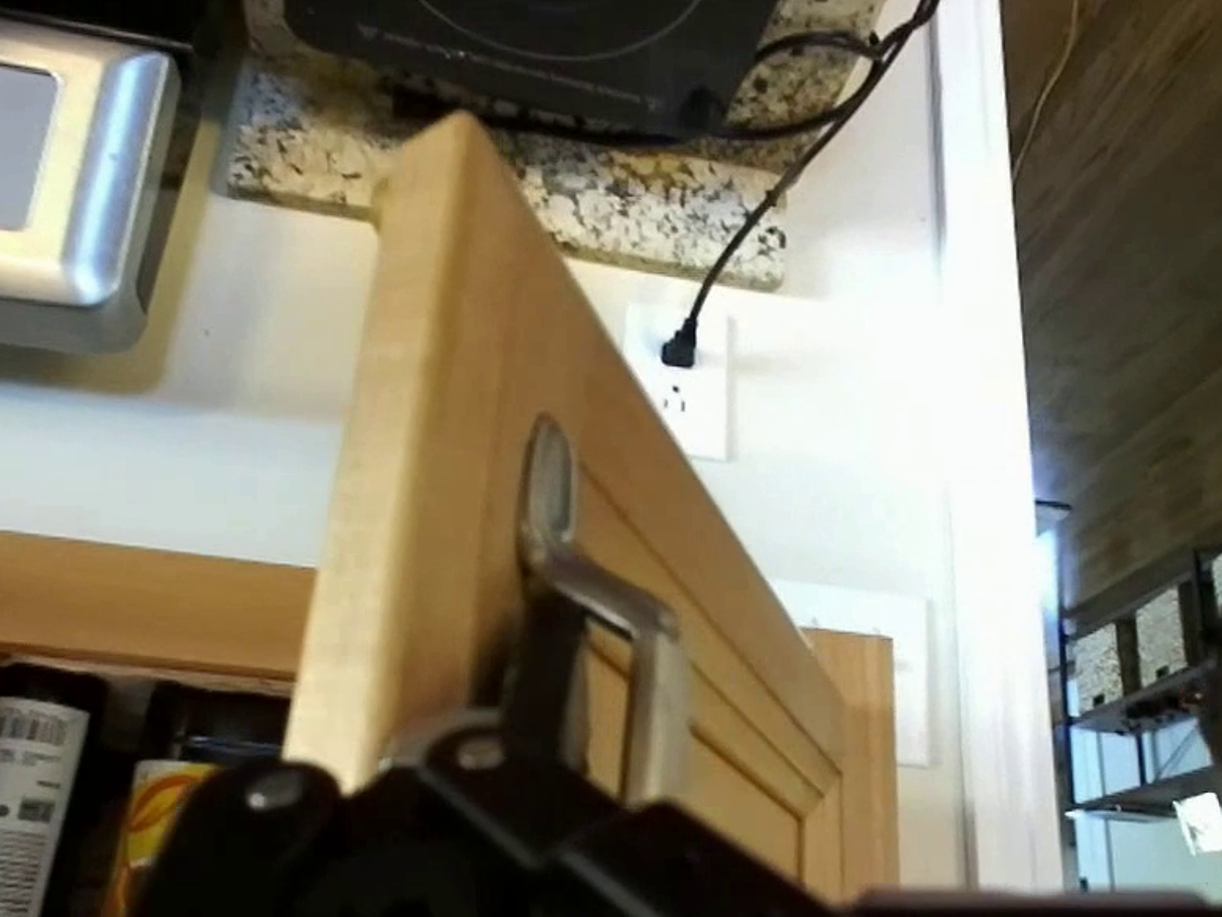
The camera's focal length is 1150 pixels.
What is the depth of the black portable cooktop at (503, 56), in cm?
74.0
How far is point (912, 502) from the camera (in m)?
0.906
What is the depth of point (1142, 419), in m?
3.299
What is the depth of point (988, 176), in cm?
104.1
